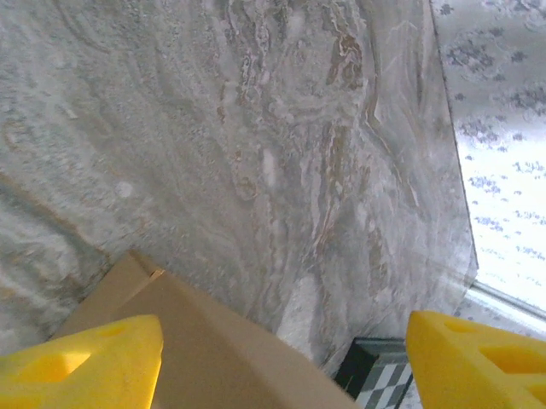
Find the distance between the point at (91, 235) and the camera. I need it in centimeters. Digits only.
20.5
Find the distance between the point at (18, 228) and the camera. I need it in centimeters. Digits only.
18.0
Find the distance between the point at (499, 112) and the camera. I need it in centimeters. Digits only.
40.2
Find the distance between the point at (71, 292) and the camera. I need it in centimeters. Digits only.
20.8
Find the distance between the point at (1, 265) and the camera. I need it in centimeters. Digits only.
18.0
Find the distance between the point at (174, 207) and the camera. I need it in centimeters. Digits only.
23.5
